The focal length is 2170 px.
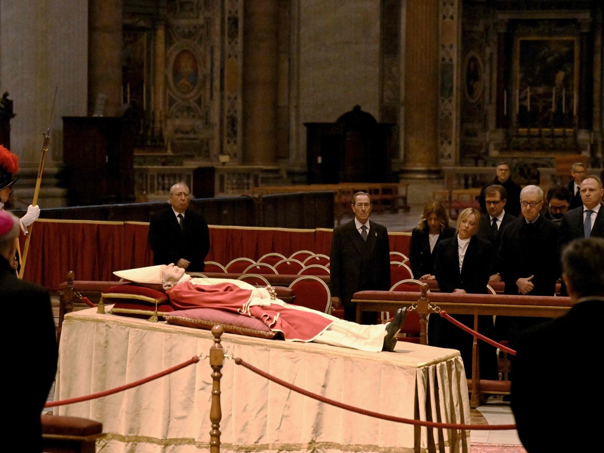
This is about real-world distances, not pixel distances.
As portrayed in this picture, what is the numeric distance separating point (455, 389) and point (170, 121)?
47143 millimetres

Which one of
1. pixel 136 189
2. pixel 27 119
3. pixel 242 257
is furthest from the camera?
pixel 136 189

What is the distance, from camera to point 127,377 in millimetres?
12039

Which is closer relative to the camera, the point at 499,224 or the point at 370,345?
the point at 370,345

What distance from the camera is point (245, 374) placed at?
1145 cm

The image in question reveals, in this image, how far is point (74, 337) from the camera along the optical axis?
12380mm

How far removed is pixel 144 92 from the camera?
57772 mm

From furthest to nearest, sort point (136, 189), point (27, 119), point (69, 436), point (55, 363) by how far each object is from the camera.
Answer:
point (136, 189)
point (27, 119)
point (69, 436)
point (55, 363)

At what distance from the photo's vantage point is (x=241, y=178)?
178ft

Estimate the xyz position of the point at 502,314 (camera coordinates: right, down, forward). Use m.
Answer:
(1.33, 0.58, 14.44)

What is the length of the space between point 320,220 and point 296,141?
54.9 ft

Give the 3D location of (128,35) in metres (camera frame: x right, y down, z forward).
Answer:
(-4.58, -5.04, 57.36)

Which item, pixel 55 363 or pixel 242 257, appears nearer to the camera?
pixel 55 363

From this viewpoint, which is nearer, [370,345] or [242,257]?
[370,345]

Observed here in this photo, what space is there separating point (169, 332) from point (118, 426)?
715mm

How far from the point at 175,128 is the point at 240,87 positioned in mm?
2342

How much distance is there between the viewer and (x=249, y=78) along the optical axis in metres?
56.1

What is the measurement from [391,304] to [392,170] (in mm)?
40370

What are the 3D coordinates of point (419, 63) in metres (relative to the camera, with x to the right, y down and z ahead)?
(2.84, -3.94, 52.68)

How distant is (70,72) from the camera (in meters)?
40.3

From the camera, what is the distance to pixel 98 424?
9579 millimetres

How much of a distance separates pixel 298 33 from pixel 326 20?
3.55ft

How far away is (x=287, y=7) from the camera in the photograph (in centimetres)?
5734
